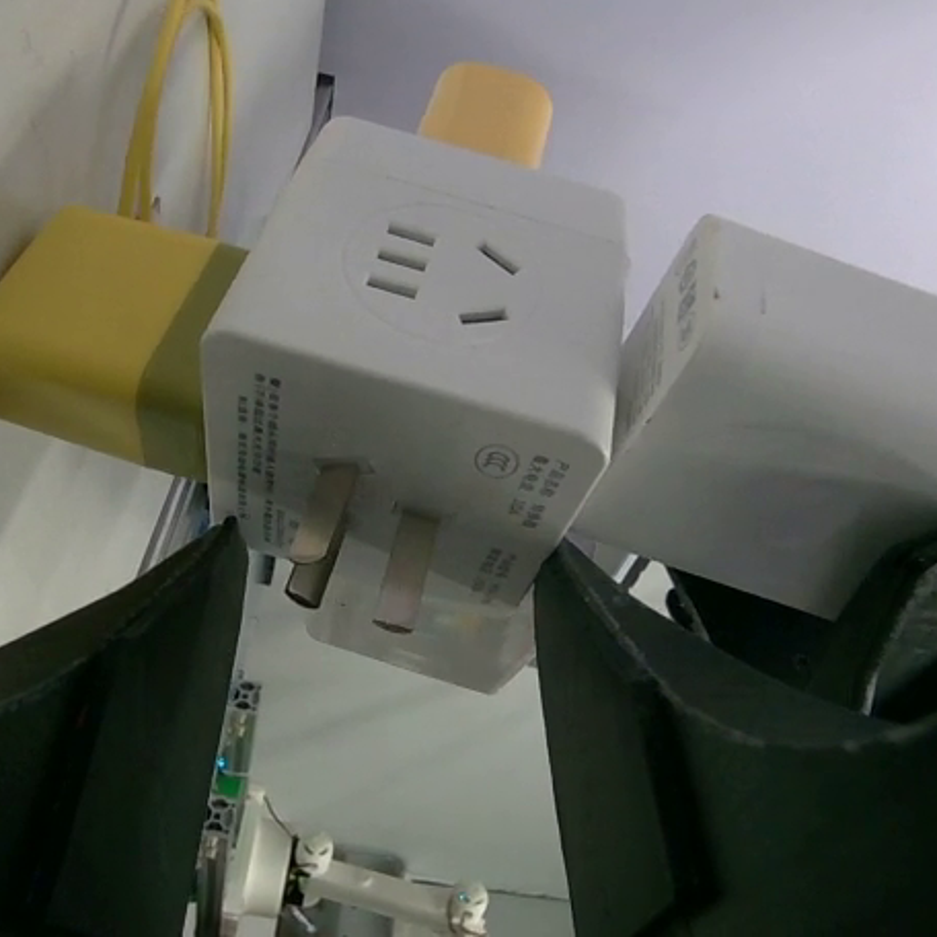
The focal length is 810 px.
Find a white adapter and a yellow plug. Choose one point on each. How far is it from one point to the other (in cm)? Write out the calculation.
White adapter: pixel (820, 411), depth ≈ 10.8 cm
Yellow plug: pixel (81, 346), depth ≈ 13.0 cm
Difference in the image plane ≈ 11.0 cm
Depth difference = 13.0 - 10.8 = 2.2 cm
Total distance = √(difference in the image plane² + depth difference²) = √(11.0² + 2.2²) = 11.2 cm
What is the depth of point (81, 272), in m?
0.138
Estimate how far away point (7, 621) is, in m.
0.169
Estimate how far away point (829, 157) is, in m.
0.640
